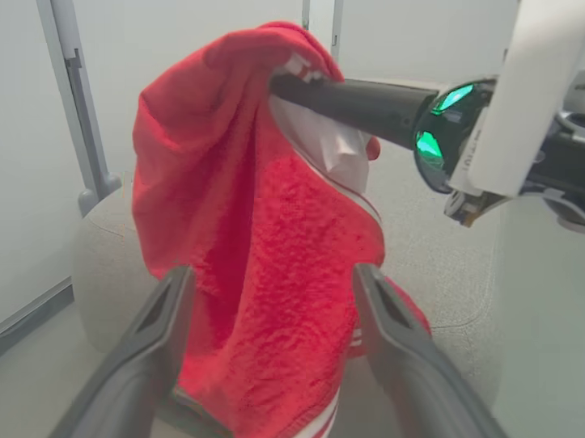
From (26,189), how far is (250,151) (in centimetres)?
65.9

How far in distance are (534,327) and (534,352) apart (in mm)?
73

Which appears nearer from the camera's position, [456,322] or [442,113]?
[442,113]

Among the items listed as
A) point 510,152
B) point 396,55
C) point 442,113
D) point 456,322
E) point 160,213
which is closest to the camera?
point 510,152

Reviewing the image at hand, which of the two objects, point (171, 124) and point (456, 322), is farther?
point (456, 322)

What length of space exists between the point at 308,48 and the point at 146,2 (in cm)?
83.9

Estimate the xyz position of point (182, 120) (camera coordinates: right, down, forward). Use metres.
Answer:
(-0.059, -0.052, 0.212)

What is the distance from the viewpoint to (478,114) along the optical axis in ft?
0.518

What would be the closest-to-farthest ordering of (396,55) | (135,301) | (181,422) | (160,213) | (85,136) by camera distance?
(160,213) < (135,301) < (181,422) < (85,136) < (396,55)

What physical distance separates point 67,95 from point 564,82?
82.6cm

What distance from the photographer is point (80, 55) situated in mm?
749

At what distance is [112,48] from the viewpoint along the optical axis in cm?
81.4

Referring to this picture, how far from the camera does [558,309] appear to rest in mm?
853

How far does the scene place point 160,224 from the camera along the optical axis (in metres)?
0.239

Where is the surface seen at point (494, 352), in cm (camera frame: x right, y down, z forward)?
(20.3, 13.4, 38.6)

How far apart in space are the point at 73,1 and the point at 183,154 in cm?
70.2

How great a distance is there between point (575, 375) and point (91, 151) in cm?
104.6

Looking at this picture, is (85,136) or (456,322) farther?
(85,136)

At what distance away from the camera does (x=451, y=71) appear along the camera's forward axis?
1374mm

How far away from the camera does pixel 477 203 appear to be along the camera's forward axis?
161 millimetres

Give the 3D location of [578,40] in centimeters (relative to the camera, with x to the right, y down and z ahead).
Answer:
(8.7, -5.5, 12.3)

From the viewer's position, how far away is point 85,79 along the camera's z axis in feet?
2.523

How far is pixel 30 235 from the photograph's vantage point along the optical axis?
2.373 feet
